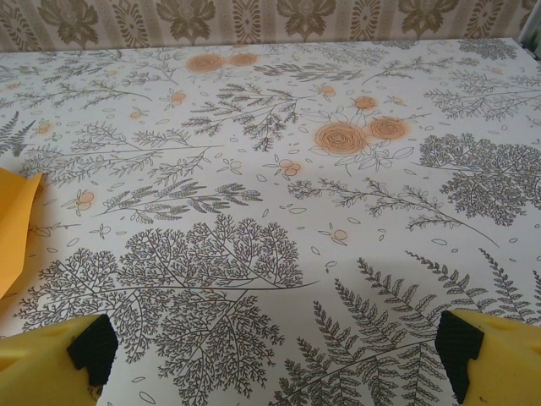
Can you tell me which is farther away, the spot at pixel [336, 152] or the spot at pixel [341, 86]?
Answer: the spot at pixel [341, 86]
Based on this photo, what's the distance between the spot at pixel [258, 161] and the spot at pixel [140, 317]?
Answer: about 5.2 in
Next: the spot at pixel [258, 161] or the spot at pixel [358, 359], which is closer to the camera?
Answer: the spot at pixel [358, 359]
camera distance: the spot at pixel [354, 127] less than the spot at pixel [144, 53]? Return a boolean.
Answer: true
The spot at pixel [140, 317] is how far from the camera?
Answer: about 6.8 in
